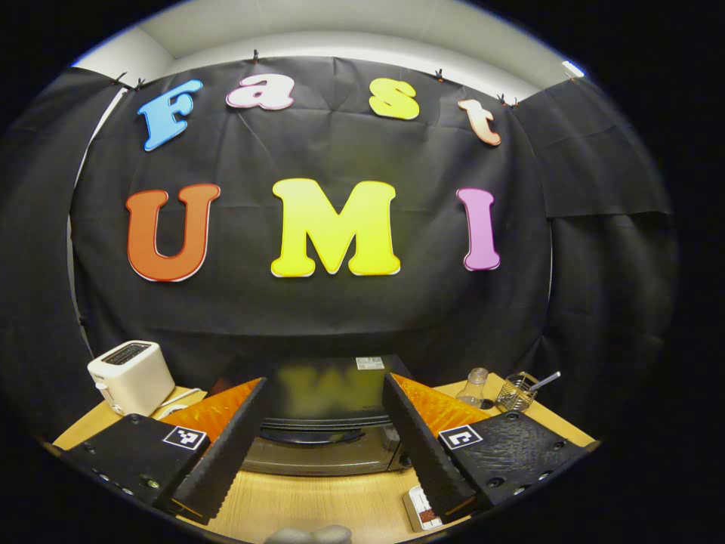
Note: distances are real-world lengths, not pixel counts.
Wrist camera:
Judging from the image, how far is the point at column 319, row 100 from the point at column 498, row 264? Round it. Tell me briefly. Looks like 82 centimeters.
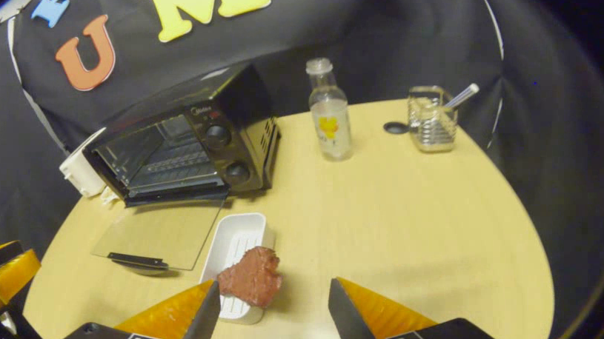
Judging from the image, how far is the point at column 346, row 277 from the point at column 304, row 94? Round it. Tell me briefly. Looks like 60 centimeters.
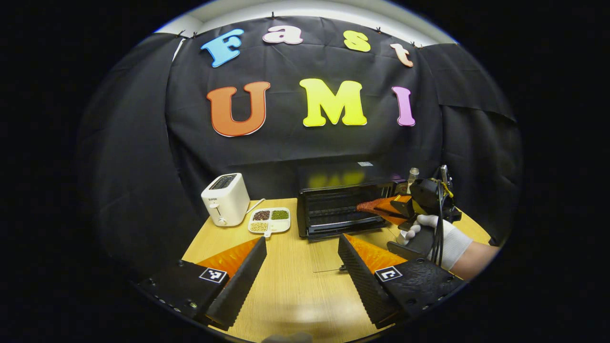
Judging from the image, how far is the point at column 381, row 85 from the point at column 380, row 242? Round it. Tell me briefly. Looks like 86 centimeters.
